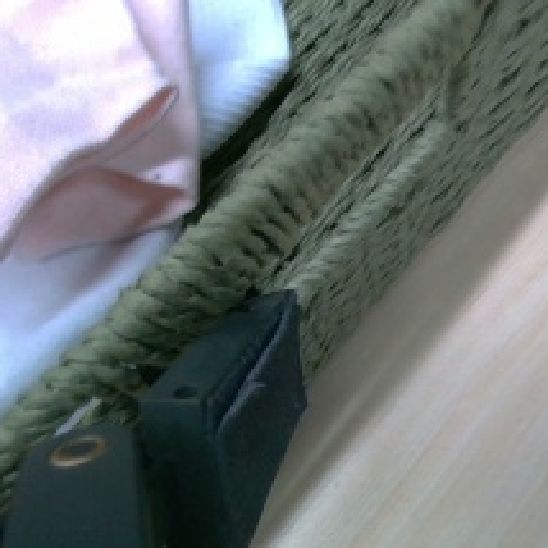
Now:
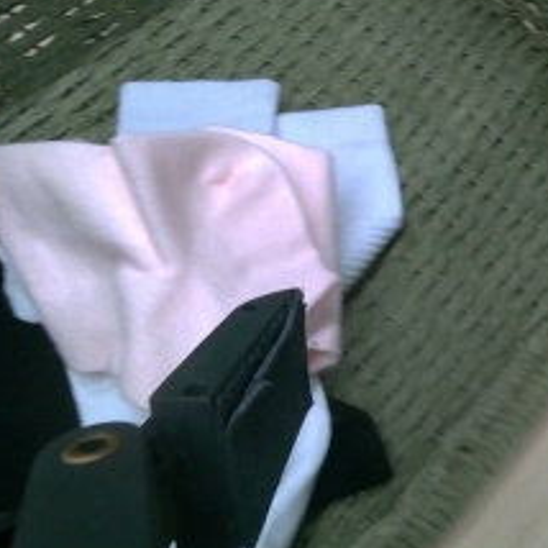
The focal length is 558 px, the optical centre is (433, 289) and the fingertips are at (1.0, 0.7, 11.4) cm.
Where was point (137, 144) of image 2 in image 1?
out of view
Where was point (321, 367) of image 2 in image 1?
[175, 215]
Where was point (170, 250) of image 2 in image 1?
out of view
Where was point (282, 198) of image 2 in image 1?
out of view
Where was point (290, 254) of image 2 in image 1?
[117, 65]
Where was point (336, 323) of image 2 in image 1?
[192, 159]
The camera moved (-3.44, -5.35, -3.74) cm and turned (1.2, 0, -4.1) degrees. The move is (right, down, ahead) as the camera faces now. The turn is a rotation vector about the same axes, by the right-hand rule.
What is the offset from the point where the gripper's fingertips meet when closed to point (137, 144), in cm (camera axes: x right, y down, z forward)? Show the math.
In image 1: out of view, so can't triangulate
Depth by eye ≈ 18.1 cm
Right of the camera = (x - centre x) × depth / focal length = (137 - 433) × 18.1 / 558 = -9.6 cm
Down from the camera = (y - centre y) × depth / focal length = (144 - 289) × 18.1 / 558 = -4.7 cm
From the fingertips = (right, down, depth) - fingertips = (-9.6, -4.7, 18.1) - (1.0, 0.7, 11.4) = (-10.6, -5.4, 6.7) cm
Is that point where the fingertips would close? no
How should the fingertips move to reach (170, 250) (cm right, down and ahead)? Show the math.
In image 1: out of view, so can't triangulate
Depth by eye ≈ 18.1 cm
Right of the camera = (x - centre x) × depth / focal length = (170 - 433) × 18.1 / 558 = -8.5 cm
Down from the camera = (y - centre y) × depth / focal length = (250 - 289) × 18.1 / 558 = -1.3 cm
From the fingertips = (right, down, depth) - fingertips = (-8.5, -1.3, 18.1) - (1.0, 0.7, 11.4) = (-9.5, -2.0, 6.7) cm
Is that point where the fingertips would close? no
